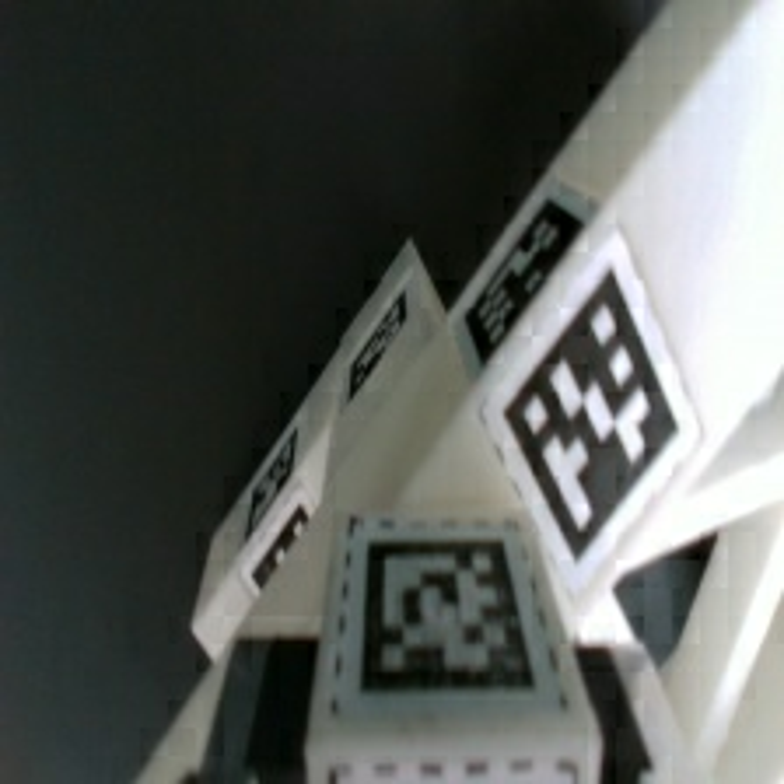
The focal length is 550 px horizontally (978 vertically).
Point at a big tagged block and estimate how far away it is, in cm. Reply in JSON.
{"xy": [446, 656], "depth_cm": 6.4}
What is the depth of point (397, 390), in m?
0.11
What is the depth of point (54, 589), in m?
0.20
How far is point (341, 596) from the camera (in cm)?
7.1
